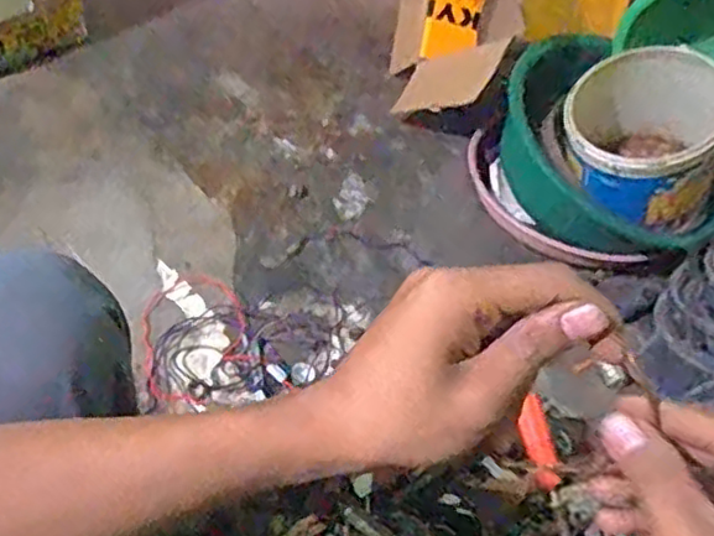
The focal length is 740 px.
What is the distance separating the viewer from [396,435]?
317 mm

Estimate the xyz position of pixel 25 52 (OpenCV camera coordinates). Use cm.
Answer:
(-53.6, -34.5, 113.9)

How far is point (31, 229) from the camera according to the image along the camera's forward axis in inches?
37.35

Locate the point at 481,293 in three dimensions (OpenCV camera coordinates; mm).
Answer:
(48, 12, 321)

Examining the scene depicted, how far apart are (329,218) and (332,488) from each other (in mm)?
446

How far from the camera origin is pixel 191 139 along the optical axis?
115.4 centimetres

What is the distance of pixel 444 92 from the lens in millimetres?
1183

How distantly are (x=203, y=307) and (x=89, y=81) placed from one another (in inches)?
18.05

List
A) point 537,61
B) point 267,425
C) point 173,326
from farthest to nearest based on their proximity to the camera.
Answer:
point 537,61 → point 173,326 → point 267,425

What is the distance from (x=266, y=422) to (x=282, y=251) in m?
0.753

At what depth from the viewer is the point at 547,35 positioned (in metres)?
1.120

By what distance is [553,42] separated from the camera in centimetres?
110.0

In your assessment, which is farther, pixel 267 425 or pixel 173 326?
pixel 173 326

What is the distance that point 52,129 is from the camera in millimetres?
1057

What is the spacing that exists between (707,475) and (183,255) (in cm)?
79.6

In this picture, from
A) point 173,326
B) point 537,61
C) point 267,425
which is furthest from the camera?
point 537,61

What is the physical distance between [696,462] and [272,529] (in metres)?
0.545

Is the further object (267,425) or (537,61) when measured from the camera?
(537,61)

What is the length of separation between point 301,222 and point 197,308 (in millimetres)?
219

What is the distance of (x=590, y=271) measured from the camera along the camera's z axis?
1.129 m

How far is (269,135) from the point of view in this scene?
3.940 feet

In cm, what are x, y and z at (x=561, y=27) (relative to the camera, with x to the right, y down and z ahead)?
(25.6, -31.4, 110.2)

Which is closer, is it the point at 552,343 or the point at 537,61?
the point at 552,343
